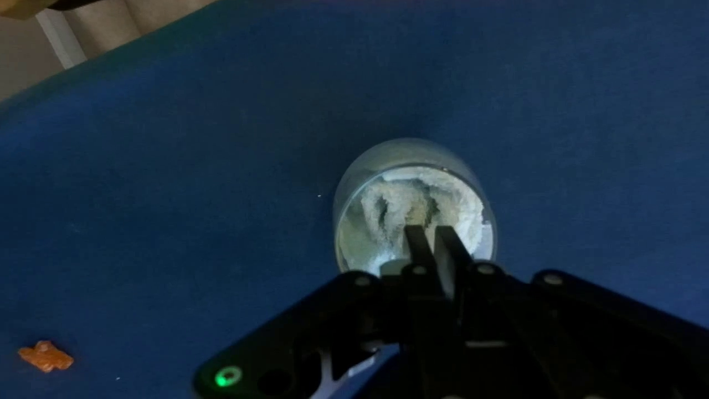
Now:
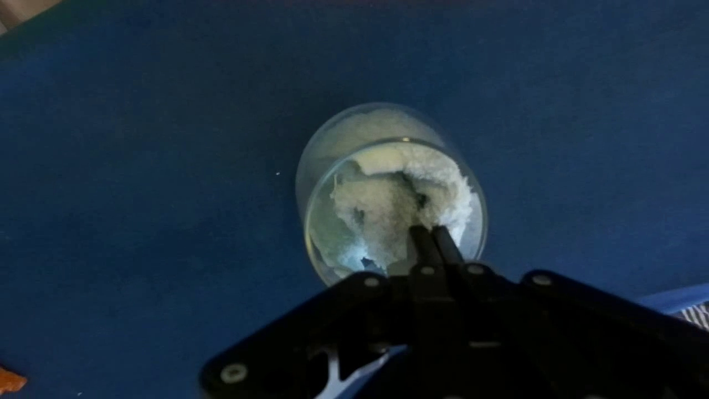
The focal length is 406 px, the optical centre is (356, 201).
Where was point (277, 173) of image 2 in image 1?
[318, 195]
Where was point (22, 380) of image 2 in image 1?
[70, 360]
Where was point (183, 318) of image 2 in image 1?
[219, 319]
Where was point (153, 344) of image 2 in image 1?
[189, 340]
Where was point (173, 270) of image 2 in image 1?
[215, 274]
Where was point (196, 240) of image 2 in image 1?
[239, 248]
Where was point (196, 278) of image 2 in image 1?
[235, 283]
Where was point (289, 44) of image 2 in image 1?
[342, 83]
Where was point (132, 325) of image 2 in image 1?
[172, 319]
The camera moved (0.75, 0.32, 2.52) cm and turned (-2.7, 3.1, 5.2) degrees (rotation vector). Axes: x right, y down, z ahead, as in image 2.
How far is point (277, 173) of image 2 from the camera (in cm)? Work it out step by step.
Match in image 1: (318, 195)
Lens distortion: small
Without the rotation = (318, 195) rotated by (2.7, -3.1, -5.2) degrees = (294, 180)
Parallax in x = 294 - 277 = 17 px
Pixels from centre = 294 - 356 = -62 px
Depth = (focal length * move right - pixels from centre * move ahead) / parallax = (406 * 0.75 - (-62) * 2.52) / 17 = (304.5 - (-156.24)) / 17 = 460.74 / 17 = 27.1 cm
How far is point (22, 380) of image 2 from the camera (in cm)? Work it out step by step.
Match in image 1: (70, 360)
Lens distortion: small
Without the rotation = (70, 360) rotated by (2.7, -3.1, -5.2) degrees = (57, 371)
Parallax in x = 57 - 22 = 35 px
Pixels from centre = 57 - 356 = -299 px
Depth = (focal length * move right - pixels from centre * move ahead) / parallax = (406 * 0.75 - (-299) * 2.52) / 35 = (304.5 - (-753.48)) / 35 = 1057.98 / 35 = 30.2 cm
